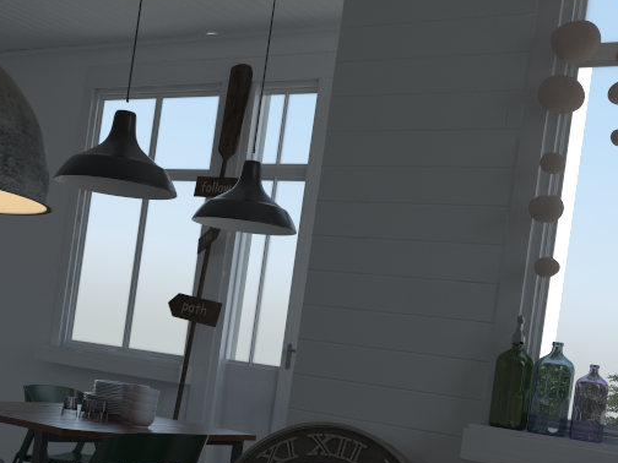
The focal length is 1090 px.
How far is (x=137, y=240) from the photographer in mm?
8334

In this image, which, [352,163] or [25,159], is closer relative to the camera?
[25,159]

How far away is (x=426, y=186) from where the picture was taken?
174 inches

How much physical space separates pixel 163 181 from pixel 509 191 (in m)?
2.00

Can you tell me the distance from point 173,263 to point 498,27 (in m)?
4.27

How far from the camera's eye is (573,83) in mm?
4034

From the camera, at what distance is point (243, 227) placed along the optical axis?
6.98 m

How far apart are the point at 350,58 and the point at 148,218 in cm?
394

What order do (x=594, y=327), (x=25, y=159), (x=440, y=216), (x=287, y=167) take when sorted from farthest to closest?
1. (x=287, y=167)
2. (x=440, y=216)
3. (x=594, y=327)
4. (x=25, y=159)

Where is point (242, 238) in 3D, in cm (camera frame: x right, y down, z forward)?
(-48, 5, 783)

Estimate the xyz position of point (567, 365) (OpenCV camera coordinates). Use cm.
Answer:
(232, 122, 997)

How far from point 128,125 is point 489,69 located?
2096 mm

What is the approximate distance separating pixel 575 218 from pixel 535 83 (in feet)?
1.74

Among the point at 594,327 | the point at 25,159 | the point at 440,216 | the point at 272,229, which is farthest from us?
the point at 272,229

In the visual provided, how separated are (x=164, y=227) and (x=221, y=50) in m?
1.37

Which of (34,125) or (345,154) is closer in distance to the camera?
(34,125)

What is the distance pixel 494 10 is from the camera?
439cm

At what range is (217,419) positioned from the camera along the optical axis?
7.65m

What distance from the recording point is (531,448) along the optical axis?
3.82 m

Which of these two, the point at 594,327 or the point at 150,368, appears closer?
the point at 594,327

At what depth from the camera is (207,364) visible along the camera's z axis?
25.3ft

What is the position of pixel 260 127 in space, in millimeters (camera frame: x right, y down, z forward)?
(-353, -738, 7915)

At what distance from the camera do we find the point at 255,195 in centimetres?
654
